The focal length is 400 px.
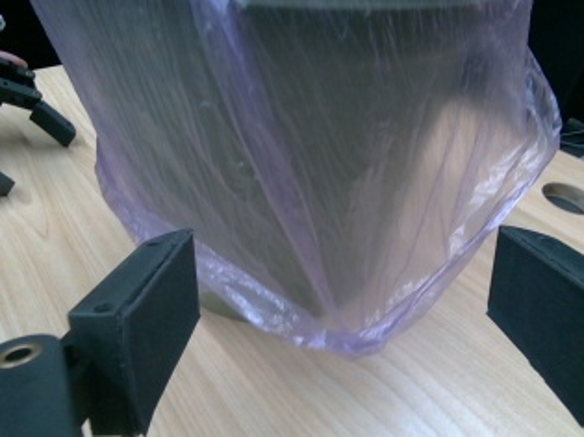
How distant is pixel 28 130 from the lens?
413 mm

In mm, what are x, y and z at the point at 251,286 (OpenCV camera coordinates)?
(-19, 33, 195)

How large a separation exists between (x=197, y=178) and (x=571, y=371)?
0.14 m

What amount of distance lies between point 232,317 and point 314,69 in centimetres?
17.4

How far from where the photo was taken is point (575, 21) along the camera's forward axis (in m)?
1.41

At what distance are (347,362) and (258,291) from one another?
0.268ft

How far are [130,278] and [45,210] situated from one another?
0.30 m

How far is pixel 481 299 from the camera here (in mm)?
276

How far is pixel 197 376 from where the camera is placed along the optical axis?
227mm

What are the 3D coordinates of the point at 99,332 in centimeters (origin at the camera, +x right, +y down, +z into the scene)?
(-3.0, 1.8, 6.4)

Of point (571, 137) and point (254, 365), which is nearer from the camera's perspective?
point (254, 365)

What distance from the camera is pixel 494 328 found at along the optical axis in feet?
0.85

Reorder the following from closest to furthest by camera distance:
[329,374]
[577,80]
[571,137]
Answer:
[329,374]
[577,80]
[571,137]

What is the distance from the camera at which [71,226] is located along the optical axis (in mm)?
311

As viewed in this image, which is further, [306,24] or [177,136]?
[177,136]

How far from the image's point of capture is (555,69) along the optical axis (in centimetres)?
154.1

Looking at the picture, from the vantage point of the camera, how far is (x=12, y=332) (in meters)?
0.24

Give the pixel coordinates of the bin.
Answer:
(310,156)
